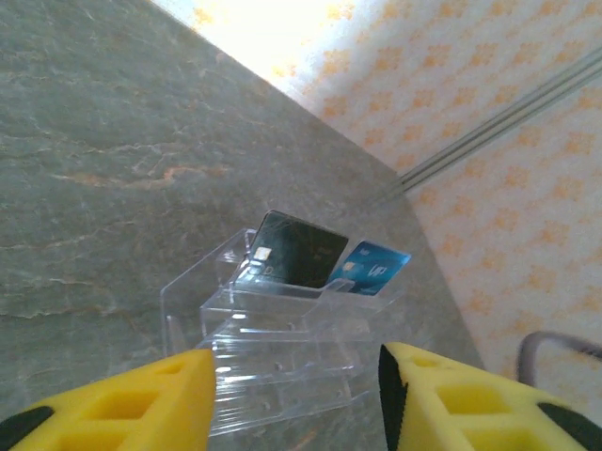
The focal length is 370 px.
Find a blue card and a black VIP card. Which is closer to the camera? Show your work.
Blue card: at (371, 265), depth ≈ 32.1 cm
Black VIP card: at (293, 251), depth ≈ 25.1 cm
Compare the depths: 25.1 < 32.1
Answer: black VIP card
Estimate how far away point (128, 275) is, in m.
0.260
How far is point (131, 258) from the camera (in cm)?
26.9
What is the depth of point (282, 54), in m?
0.586
